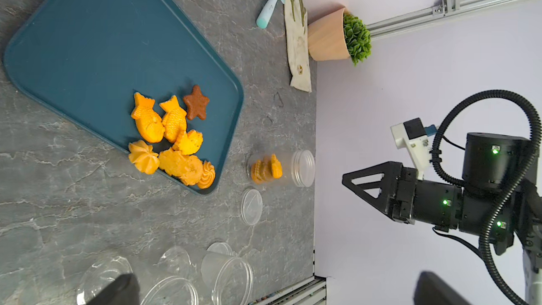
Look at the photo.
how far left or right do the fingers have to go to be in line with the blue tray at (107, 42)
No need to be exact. From here, 19 centimeters left.
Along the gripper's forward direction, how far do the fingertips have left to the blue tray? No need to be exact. 28 centimeters more.
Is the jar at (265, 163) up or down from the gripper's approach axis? Shift down.
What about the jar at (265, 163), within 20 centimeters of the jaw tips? no
